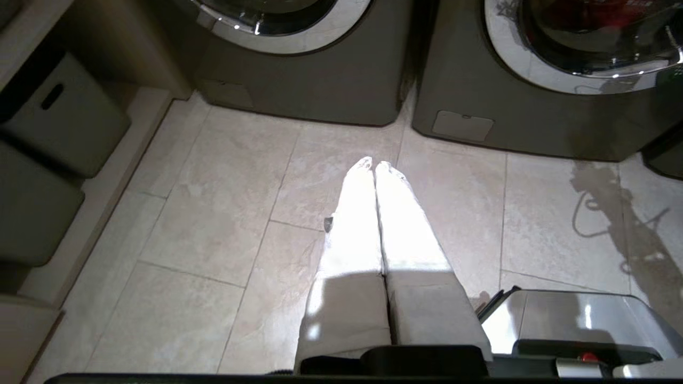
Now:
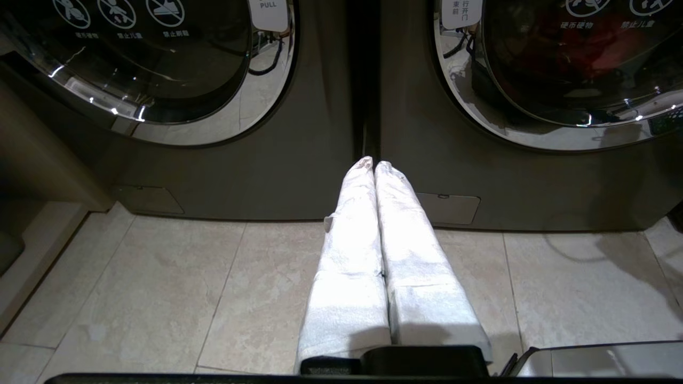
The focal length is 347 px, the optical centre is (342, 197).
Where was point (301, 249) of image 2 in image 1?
[346, 146]
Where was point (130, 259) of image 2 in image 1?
[211, 140]
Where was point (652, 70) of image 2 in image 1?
[645, 36]
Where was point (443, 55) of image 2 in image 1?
[489, 8]
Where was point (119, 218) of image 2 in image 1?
[198, 106]
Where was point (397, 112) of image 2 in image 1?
[444, 46]
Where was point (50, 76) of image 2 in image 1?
out of view
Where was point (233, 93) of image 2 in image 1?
[321, 16]
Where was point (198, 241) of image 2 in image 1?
[265, 131]
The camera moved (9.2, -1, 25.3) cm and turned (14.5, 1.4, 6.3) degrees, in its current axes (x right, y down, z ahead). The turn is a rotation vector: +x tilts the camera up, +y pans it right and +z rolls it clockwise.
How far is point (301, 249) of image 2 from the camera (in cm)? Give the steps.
In image 1: (346, 146)
Lens distortion: small
Corrected for the turn = (346, 146) rotated by (-14.5, -1.4, -6.3) degrees = (337, 234)
Shift in x = 337 − 301 = 36 px
Pixels from centre = 337 − 342 = -5 px
Depth = (focal length × move right − pixels from centre × move ahead) / shift = (347 × 9.2 − (-5) × 25.3) / 36 = (3192.4 − (-126.5)) / 36 = 3318.9 / 36 = 92.2 cm
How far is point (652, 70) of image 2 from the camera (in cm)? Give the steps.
In image 1: (645, 36)
Lens distortion: small
Corrected for the turn = (645, 36) rotated by (-14.5, -1.4, -6.3) degrees = (592, 108)
Shift in x = 592 − 652 = -60 px
Pixels from centre = 592 − 342 = 250 px
Depth = (focal length × move right − pixels from centre × move ahead) / shift = (347 × 9.2 − 250 × 25.3) / (-60) = (3192.4 − 6325) / (-60) = -3132.6 / (-60) = 52.2 cm
